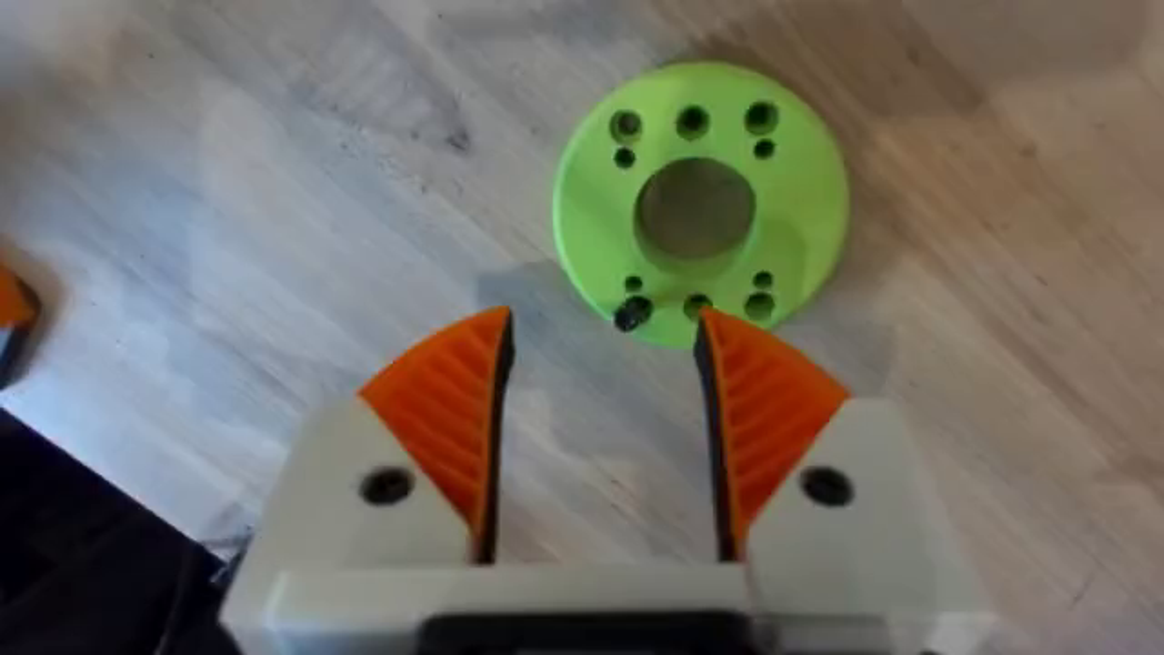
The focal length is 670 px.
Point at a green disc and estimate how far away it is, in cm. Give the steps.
Location: (701, 117)
Edges: (556, 236), (842, 166)
Span in pixels = sqrt((842 - 556)^2 + (236 - 166)^2) = 294 px
Actual span: about 8.8 cm
Distance from the camera = focal length * actual span / span in pixels = 670 * 8.8 / 294 = 20.1 cm
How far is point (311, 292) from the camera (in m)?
0.26
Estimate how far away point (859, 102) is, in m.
0.20
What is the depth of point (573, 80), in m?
0.21
